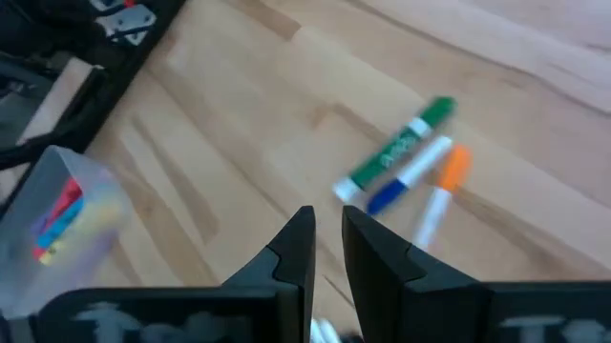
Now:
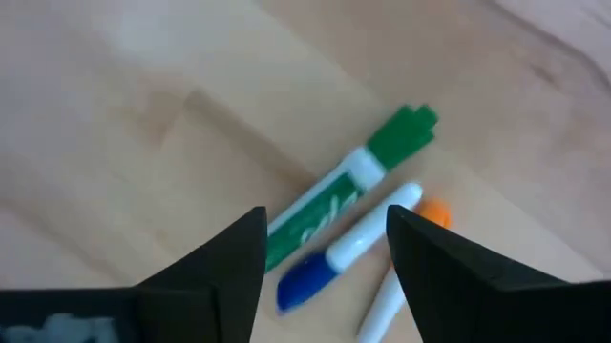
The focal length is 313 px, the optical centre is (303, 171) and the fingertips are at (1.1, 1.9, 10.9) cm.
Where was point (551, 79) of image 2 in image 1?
[520, 87]
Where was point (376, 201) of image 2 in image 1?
[427, 146]
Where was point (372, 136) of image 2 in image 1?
[423, 113]
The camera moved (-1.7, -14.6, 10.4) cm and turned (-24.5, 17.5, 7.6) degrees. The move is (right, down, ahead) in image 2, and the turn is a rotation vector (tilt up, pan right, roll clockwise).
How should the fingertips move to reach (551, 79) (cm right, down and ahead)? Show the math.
Same point in image 1: (520, 87)
Lens distortion: small
With the camera's turn undone = (520, 87) rotated by (24.5, -17.5, -7.6) degrees = (411, -84)
Disparity in y = -84 - 79 = -163 px
Pixels from centre = -84 - 171 = -255 px
Depth = (focal length * move down - pixels from centre * move ahead) / disparity = (313 * (-14.6) - (-255) * 10.4) / (-163) = (-4569.8 - (-2652)) / (-163) = -1917.8 / (-163) = 11.8 cm
Right of the camera ≈ 9.5 cm
Down from the camera ≈ -3.5 cm
From the fingertips = (right, down, depth) - fingertips = (9.5, -3.5, 11.8) - (1.1, 1.9, 10.9) = (8.4, -5.4, 0.9) cm
Would closing now pinch that exact spot? no
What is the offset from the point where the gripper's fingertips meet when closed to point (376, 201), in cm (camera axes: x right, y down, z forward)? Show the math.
Same point in image 1: (427, 146)
Lens distortion: small
With the camera's turn undone = (427, 146) rotated by (24.5, -17.5, -7.6) degrees = (320, -8)
Disparity in y = -8 - 201 = -209 px
Pixels from centre = -8 - 171 = -179 px
Depth = (focal length * move down - pixels from centre * move ahead) / disparity = (313 * (-14.6) - (-179) * 10.4) / (-209) = (-4569.8 - (-1861.6)) / (-209) = -2708.2 / (-209) = 13.0 cm
Right of the camera = (x - centre x) * depth / focal length = (376 - 303) * 13.0 / 313 = 3.0 cm
Down from the camera = (y - centre y) * depth / focal length = (201 - 171) * 13.0 / 313 = 1.2 cm
From the fingertips = (right, down, depth) - fingertips = (3.0, 1.2, 13.0) - (1.1, 1.9, 10.9) = (1.9, -0.7, 2.1) cm
Would closing now pinch that exact spot? no
